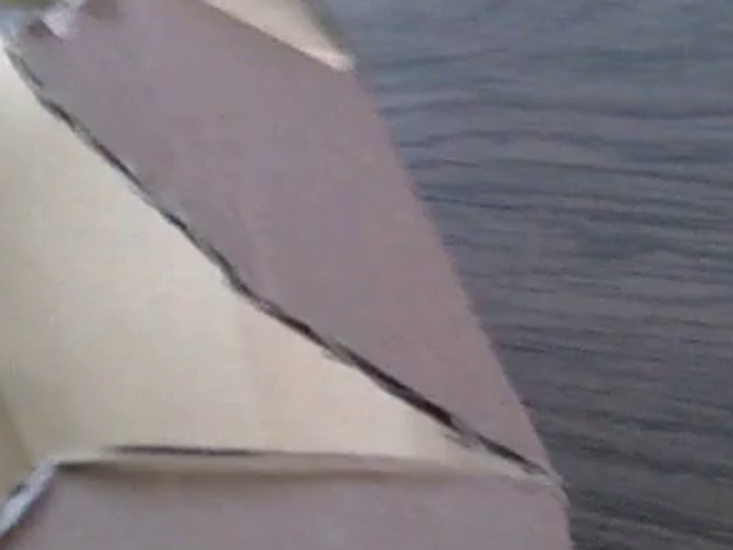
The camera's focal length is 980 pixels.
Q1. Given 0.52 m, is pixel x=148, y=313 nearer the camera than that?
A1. yep

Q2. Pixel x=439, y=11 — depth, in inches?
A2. approx. 13.1 in

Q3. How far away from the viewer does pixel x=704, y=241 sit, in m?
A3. approx. 0.251 m

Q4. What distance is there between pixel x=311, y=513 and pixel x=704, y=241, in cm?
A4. approx. 20.7 cm

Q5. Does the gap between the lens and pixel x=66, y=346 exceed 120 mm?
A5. yep

